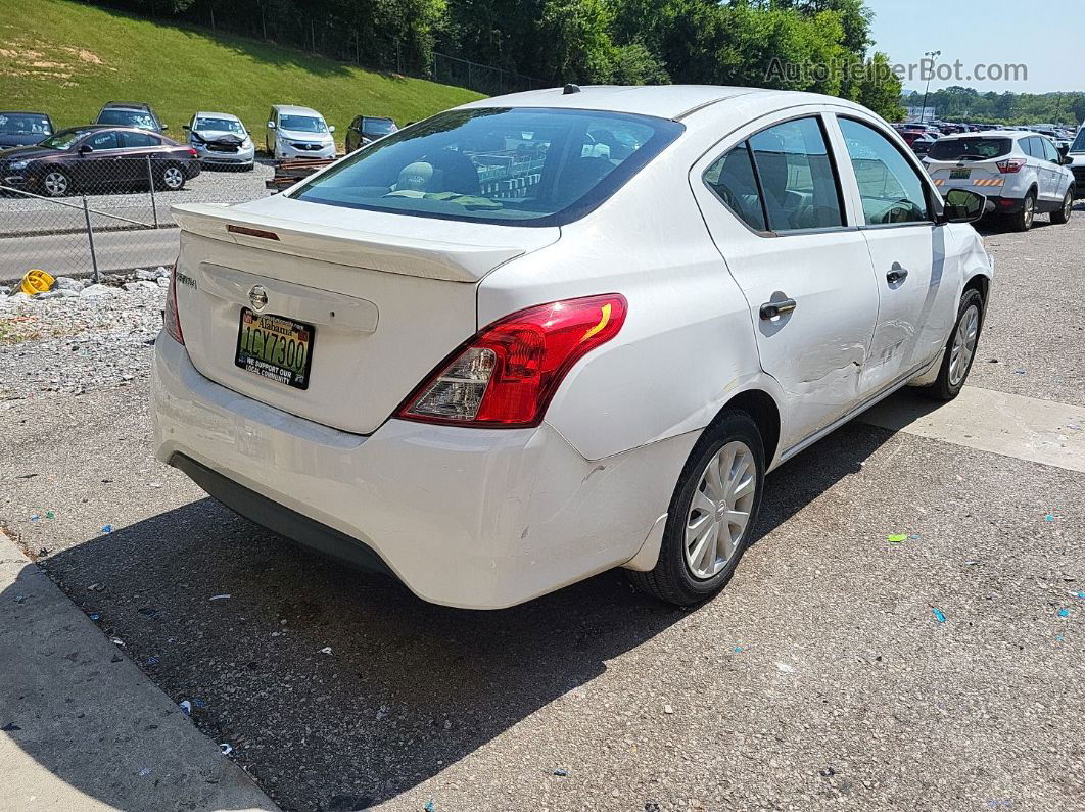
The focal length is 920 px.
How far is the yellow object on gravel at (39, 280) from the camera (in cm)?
900.8
